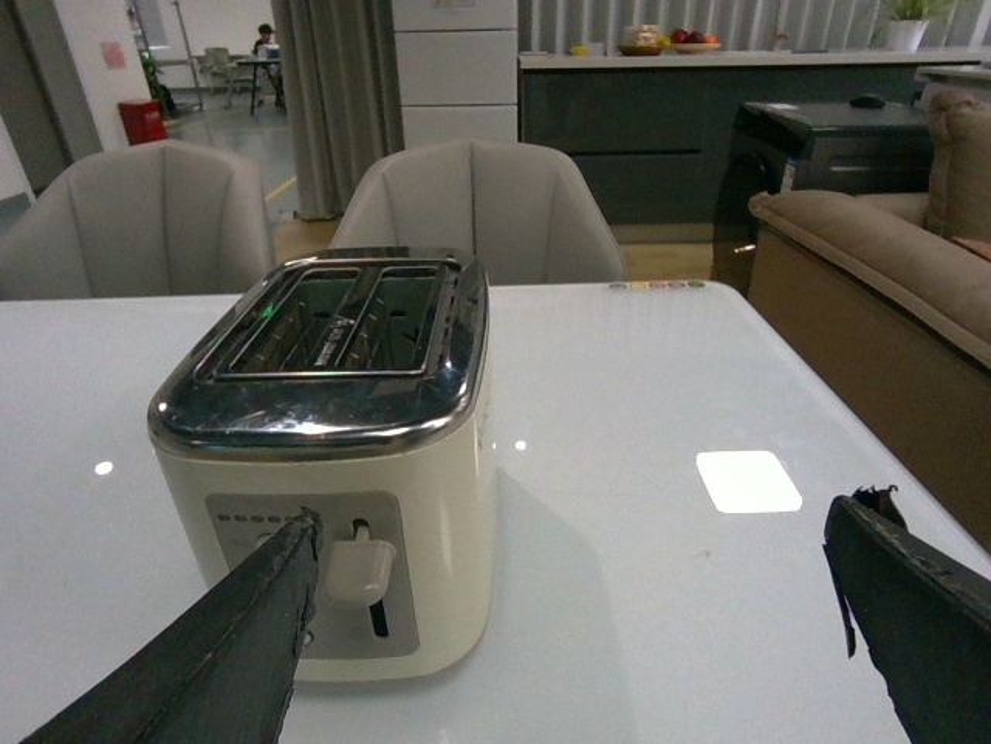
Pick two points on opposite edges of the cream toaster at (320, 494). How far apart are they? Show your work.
Actual size: about 27.4 cm
Endpoints: (315, 253), (325, 680)
Apparent size = sqrt((325 - 315)^2 + (680 - 253)^2) = 427 px
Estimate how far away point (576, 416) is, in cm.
59.5
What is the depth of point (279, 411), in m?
0.262
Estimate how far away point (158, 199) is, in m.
1.037
